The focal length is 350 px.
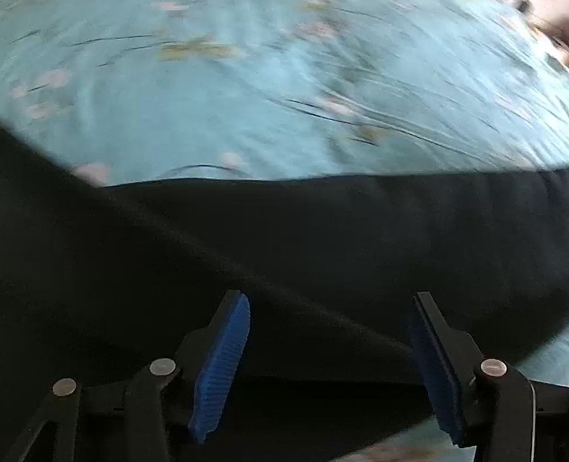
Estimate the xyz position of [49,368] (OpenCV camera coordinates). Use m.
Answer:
(-0.112, 0.066, 0.131)

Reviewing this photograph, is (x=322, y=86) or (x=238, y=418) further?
(x=322, y=86)

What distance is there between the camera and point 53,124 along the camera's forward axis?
0.221 meters

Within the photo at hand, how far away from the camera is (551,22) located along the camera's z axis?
0.984 m

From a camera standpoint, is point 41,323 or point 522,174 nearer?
point 41,323

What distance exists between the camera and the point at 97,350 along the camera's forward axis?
0.457 feet

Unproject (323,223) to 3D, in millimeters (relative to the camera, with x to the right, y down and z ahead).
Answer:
(22, -4, 197)

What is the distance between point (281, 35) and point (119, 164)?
24.3 cm

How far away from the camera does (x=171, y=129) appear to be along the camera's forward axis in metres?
0.243

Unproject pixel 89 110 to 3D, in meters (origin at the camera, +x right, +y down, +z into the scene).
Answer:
(-0.155, -0.090, 0.235)

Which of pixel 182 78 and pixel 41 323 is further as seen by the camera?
pixel 182 78

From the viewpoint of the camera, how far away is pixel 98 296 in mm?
143

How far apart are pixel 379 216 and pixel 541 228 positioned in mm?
132

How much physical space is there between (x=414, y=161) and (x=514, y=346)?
160 millimetres

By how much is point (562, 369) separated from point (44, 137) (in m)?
0.395

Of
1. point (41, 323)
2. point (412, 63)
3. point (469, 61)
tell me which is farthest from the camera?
point (469, 61)

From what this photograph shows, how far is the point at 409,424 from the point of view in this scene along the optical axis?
0.494 feet

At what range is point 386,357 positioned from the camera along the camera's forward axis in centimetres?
14.7

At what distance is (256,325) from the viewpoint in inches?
5.79

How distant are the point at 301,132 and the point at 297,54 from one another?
4.80 inches

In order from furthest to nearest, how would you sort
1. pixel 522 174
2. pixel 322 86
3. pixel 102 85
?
pixel 322 86 > pixel 102 85 > pixel 522 174

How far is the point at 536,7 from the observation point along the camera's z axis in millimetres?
921

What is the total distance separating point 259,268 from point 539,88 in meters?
0.504
